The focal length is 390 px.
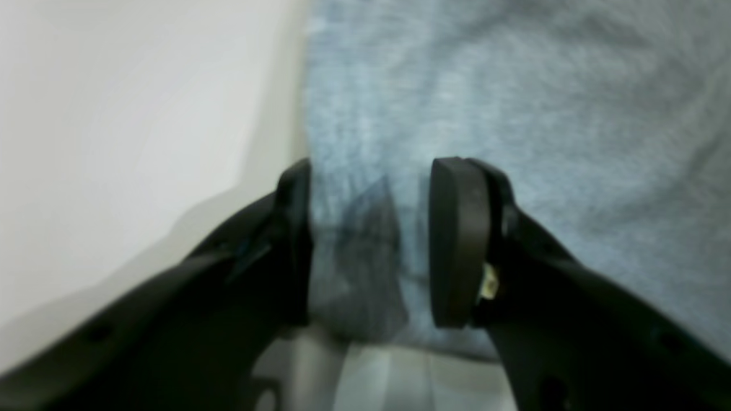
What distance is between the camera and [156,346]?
0.200 ft

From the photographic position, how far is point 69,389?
0.158 ft

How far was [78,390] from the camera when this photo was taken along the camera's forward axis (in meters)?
0.049

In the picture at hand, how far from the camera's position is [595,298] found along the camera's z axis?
62 mm

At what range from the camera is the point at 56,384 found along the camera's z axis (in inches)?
1.92

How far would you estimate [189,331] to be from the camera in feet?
0.221
